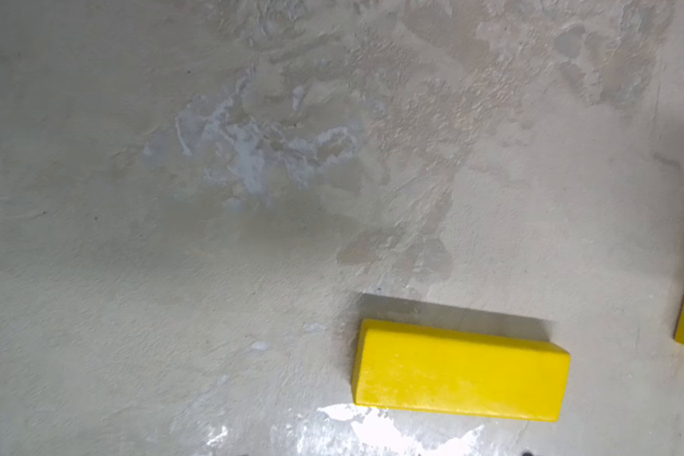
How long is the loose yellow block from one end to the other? 9.2 centimetres
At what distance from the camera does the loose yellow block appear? 15.8 centimetres
